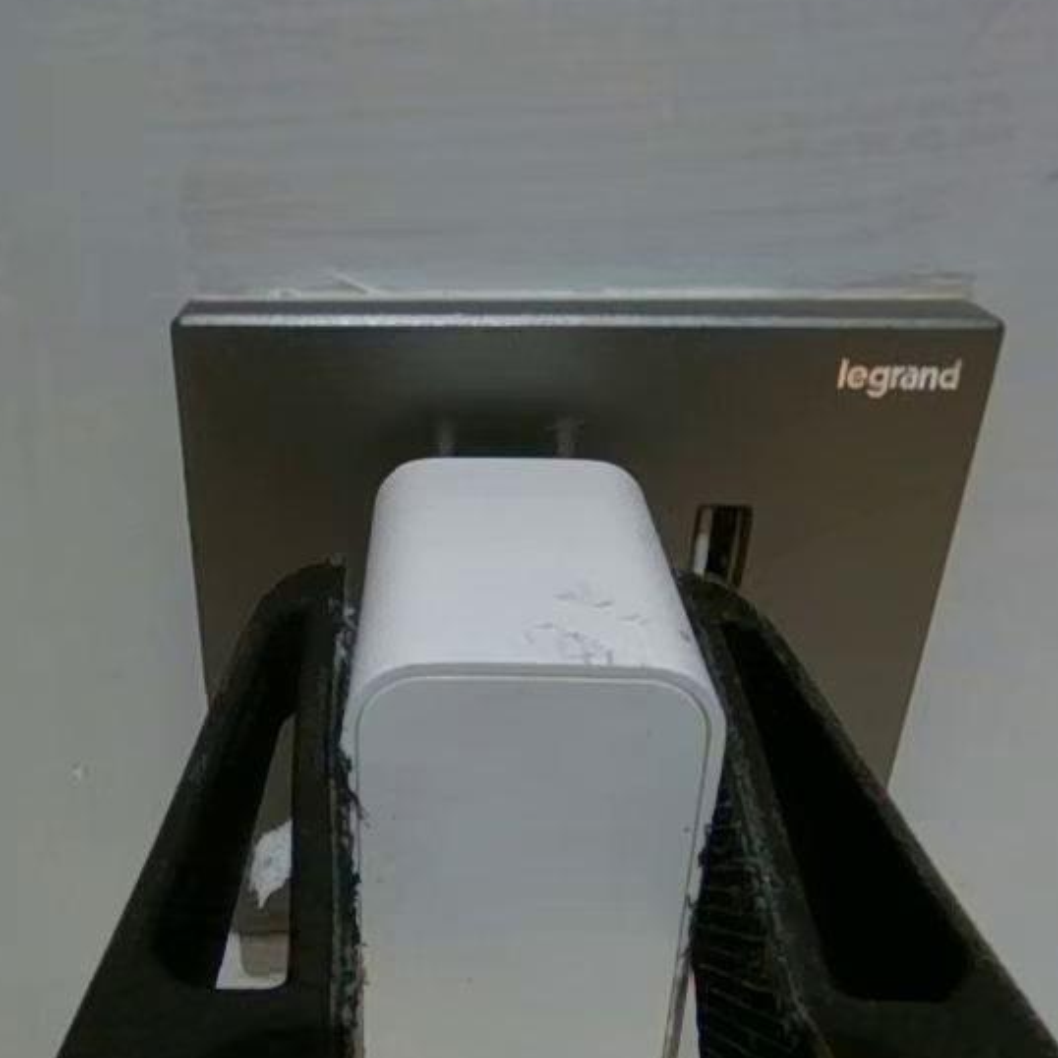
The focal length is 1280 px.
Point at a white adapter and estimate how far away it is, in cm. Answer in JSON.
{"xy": [529, 718], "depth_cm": 9.6}
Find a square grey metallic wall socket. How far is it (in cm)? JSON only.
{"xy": [783, 408], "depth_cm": 14.6}
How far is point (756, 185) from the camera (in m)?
0.145
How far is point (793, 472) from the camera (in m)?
0.150
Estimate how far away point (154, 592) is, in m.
0.170
